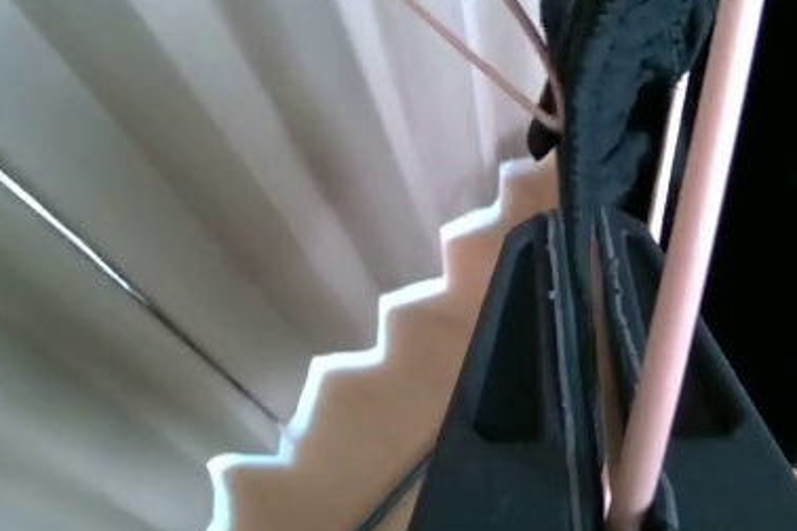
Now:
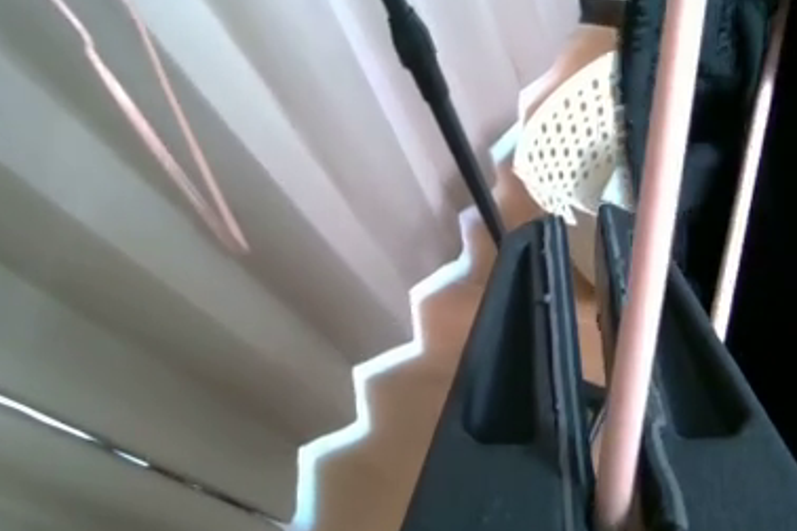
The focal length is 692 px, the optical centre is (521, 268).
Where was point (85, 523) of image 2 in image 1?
[103, 370]
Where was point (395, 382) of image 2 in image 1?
[416, 316]
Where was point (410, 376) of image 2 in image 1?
[430, 313]
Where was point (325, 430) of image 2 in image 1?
[343, 348]
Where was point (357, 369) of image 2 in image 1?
[384, 298]
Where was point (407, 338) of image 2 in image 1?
[436, 273]
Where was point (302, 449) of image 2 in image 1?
[316, 359]
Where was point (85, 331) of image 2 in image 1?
[148, 190]
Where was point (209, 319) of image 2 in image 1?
[263, 208]
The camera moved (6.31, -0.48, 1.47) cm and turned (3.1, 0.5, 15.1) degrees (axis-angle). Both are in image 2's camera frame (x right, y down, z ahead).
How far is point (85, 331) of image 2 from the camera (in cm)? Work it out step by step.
Match in image 1: (148, 190)
Lens distortion: small
Corrected for the turn = (148, 190) rotated by (-3.1, -0.5, -15.1) degrees = (138, 328)
Disparity in x = 138 - 85 = 53 px
Pixels from centre = 138 - 521 = -383 px
Depth = (focal length · move right - pixels from centre · move ahead) / disparity = (692 · 6.31 - (-383) · 1.47) / 53 = (4366.52 - (-563.01)) / 53 = 4929.53 / 53 = 93.0 cm
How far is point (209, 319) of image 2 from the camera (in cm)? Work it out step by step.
Match in image 1: (263, 208)
Lens distortion: small
Corrected for the turn = (263, 208) rotated by (-3.1, -0.5, -15.1) degrees = (254, 315)
Disparity in x = 254 - 209 = 45 px
Pixels from centre = 254 - 521 = -267 px
Depth = (focal length · move right - pixels from centre · move ahead) / disparity = (692 · 6.31 - (-267) · 1.47) / 45 = (4366.52 - (-392.49)) / 45 = 4759.01 / 45 = 105.8 cm
